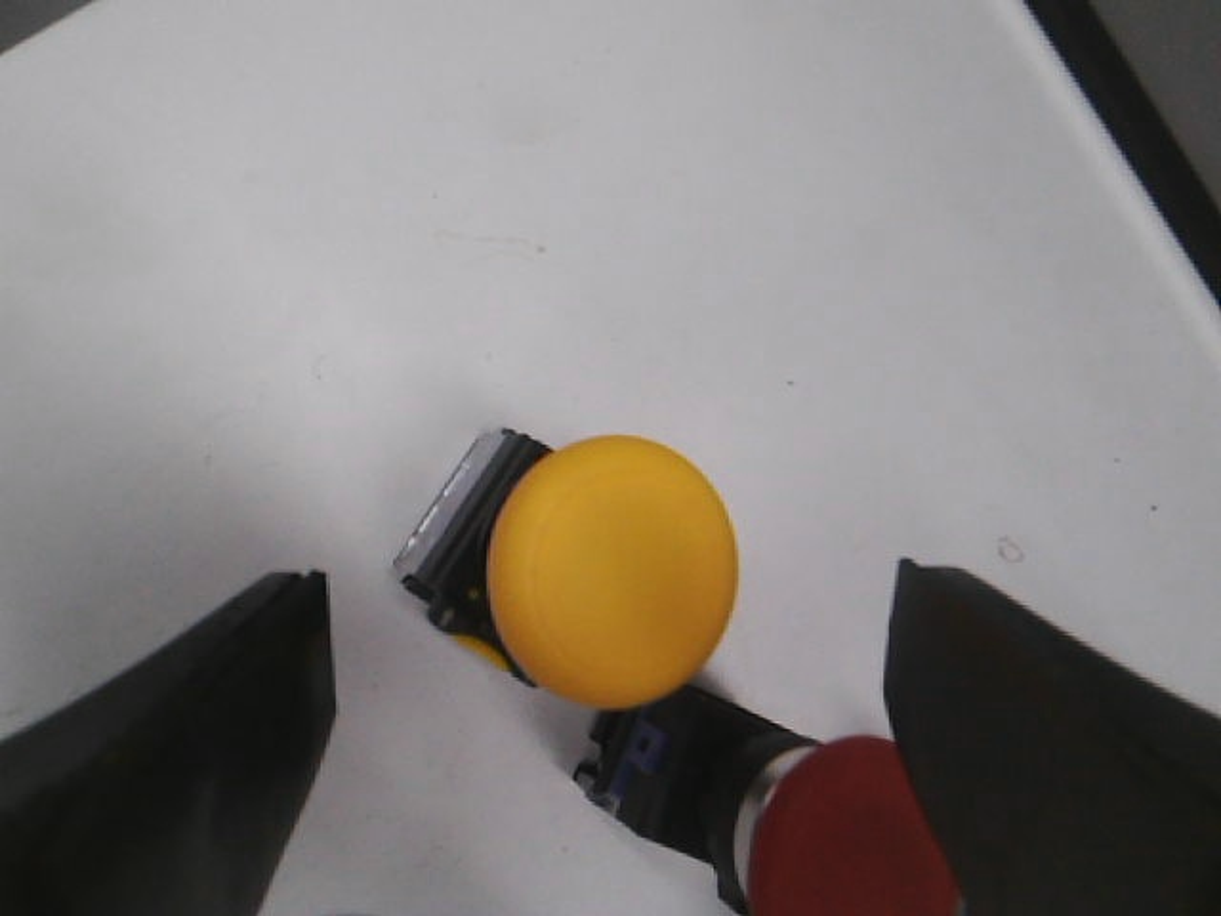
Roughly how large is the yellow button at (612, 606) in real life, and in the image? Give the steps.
Real span ≈ 3.9 cm
Edges: (612, 437), (612, 707)
Apparent span = 707 - 437 = 270 px
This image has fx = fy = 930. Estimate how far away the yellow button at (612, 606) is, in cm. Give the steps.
Depth = focal length × real span / apparent span = 930 × 3.9 / 270 = 13.4 cm
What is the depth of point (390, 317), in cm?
20.1
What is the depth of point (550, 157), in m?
0.218
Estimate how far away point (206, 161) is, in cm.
18.9
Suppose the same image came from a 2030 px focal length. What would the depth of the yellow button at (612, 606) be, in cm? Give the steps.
Depth = focal length × real span / apparent span = 2030 × 3.9 / 270 = 29.3 cm
